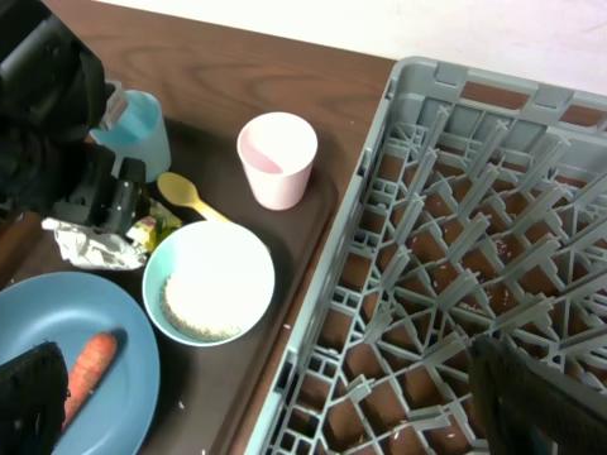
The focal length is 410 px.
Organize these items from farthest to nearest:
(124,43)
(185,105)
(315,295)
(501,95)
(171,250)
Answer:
(124,43) → (185,105) → (501,95) → (171,250) → (315,295)

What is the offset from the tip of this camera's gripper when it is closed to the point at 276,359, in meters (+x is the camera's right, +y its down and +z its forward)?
(-0.015, 0.088, 0.286)

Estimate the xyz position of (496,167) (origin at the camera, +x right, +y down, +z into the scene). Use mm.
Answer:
(173, -55, 391)

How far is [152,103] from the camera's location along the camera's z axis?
0.419 meters

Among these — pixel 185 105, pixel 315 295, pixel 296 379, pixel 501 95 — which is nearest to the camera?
pixel 315 295

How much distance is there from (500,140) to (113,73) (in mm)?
505

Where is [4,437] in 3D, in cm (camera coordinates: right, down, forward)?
(-5.5, 3.9, 7.0)

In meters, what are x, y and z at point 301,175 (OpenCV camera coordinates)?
(-0.003, -0.049, 0.388)

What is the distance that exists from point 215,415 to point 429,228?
27.4cm

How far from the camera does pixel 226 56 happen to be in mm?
574

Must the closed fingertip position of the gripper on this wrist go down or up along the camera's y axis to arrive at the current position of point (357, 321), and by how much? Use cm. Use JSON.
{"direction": "down", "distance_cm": 5.3}

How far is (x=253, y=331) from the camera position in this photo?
39.0 cm

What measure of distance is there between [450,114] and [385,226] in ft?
0.501

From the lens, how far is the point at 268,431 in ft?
0.894

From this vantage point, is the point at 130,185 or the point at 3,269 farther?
the point at 3,269

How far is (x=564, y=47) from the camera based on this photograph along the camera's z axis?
0.498 meters

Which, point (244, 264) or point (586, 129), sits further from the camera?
point (586, 129)

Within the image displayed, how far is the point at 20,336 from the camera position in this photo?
0.366 meters

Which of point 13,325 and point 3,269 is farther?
point 3,269

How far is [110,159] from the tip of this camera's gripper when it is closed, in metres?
0.286

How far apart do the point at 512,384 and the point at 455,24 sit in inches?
20.71

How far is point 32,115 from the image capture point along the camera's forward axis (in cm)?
23.5

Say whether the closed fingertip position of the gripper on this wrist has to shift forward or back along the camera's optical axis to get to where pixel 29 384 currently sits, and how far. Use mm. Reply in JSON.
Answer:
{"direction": "back", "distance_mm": 18}

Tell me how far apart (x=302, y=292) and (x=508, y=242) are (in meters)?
0.212

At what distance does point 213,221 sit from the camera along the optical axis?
0.393 meters

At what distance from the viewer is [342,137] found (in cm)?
50.8

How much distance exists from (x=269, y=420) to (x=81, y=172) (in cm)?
23.5
